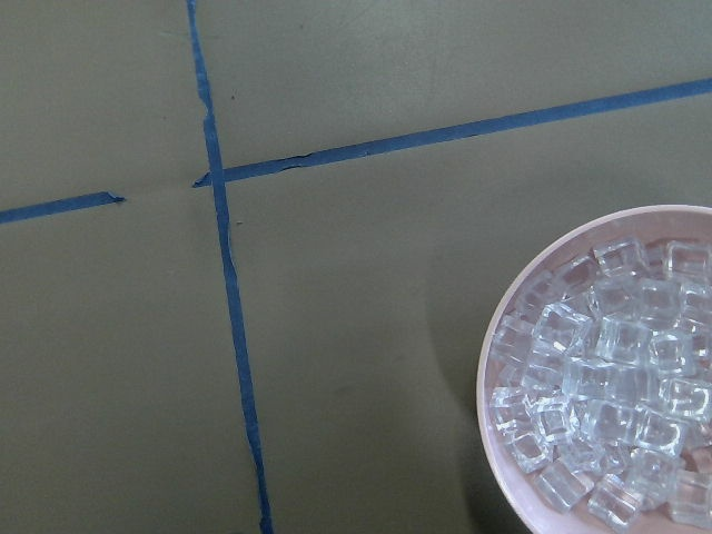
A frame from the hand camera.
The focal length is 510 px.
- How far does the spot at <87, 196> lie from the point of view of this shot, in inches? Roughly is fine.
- 16 in
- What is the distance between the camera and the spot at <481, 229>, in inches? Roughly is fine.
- 15 in
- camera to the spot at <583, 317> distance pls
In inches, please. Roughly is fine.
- 12 in
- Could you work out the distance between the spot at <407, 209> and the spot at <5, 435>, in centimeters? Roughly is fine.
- 35 cm
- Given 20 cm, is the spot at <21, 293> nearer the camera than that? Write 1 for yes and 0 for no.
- 0
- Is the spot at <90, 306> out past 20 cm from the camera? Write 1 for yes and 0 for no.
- 1
